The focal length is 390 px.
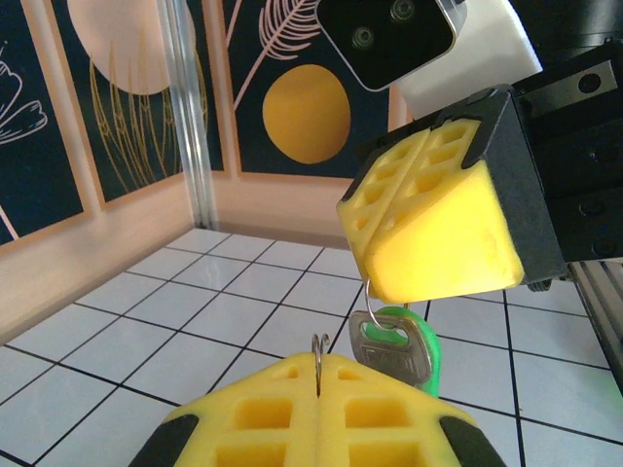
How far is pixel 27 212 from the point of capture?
532 mm

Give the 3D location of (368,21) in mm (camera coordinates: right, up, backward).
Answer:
(21, 77, -138)

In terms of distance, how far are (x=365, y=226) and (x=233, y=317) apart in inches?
17.88

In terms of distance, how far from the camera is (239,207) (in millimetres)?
854

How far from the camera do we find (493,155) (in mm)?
99

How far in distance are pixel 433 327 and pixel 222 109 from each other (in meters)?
0.578

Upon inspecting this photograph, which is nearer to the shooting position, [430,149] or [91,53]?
[430,149]

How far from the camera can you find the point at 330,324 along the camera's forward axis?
1.664 feet

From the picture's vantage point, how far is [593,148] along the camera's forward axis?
4.85 inches

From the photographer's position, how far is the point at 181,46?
2.420 ft

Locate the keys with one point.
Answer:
[394,353]

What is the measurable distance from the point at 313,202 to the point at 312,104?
189 mm

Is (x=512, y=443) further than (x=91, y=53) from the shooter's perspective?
No

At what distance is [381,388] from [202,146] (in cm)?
81.3

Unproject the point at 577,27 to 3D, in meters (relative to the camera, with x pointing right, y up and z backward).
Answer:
(0.117, 0.091, -0.166)

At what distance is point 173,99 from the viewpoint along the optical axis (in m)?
0.771

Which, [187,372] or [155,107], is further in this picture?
[155,107]

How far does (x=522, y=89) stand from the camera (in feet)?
0.453
